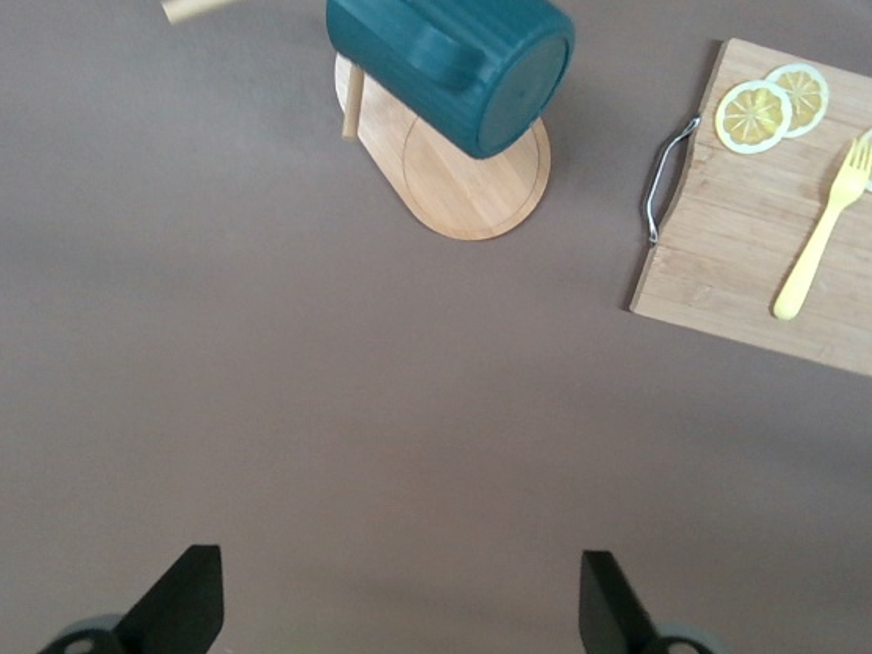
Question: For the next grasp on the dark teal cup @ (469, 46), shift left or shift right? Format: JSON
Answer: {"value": "right"}

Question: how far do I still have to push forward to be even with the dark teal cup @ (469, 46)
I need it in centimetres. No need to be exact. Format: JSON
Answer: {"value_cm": 10}

